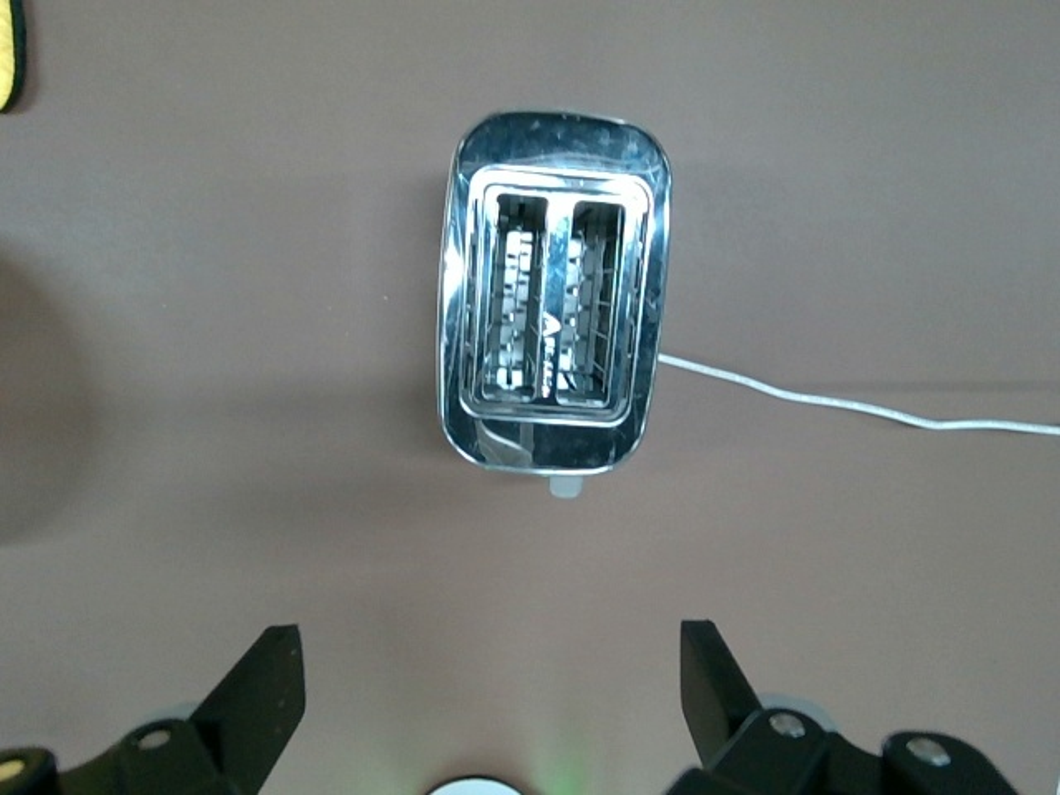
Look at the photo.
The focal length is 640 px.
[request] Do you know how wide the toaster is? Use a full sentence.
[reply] Measured across, the toaster comes to 15.3 centimetres.
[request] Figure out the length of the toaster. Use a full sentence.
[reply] The real-world length of the toaster comes to approximately 24.3 centimetres.
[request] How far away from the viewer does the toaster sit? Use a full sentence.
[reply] The camera is separated from the toaster by 43.8 centimetres.
